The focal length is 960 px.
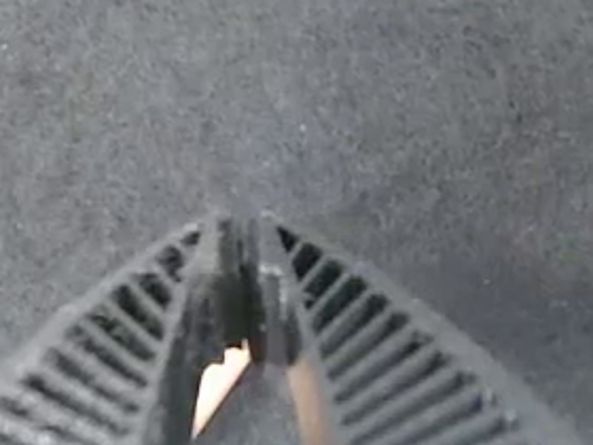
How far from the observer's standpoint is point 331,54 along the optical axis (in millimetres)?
153

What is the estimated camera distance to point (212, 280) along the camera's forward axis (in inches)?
4.56

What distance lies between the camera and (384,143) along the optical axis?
0.151 meters

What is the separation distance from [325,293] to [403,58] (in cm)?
5.0

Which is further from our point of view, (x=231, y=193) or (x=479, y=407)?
(x=231, y=193)

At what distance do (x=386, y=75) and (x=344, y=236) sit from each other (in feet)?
0.087

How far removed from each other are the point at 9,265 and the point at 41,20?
0.042 metres

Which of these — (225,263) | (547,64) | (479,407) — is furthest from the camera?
(547,64)

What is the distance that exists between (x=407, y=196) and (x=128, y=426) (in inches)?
2.72

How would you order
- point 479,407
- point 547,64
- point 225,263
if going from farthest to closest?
point 547,64 > point 225,263 > point 479,407

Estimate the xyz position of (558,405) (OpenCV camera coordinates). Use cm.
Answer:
(3.8, 2.7, 14.4)

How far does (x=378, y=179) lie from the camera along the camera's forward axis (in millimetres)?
150

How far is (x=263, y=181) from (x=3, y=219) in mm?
45

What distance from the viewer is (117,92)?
16.0 cm

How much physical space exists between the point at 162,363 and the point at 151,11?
78 millimetres

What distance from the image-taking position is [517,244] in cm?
14.6

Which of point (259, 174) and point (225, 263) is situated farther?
point (259, 174)

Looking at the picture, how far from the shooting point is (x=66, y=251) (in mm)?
160

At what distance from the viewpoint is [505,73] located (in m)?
0.147

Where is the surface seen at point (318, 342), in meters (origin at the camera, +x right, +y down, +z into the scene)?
(0.002, 0.013, 0.105)

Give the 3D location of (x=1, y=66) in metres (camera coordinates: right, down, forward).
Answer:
(-0.051, -0.027, 0.164)

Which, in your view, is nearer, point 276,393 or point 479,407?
point 479,407

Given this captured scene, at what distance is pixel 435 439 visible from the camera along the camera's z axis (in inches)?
3.62
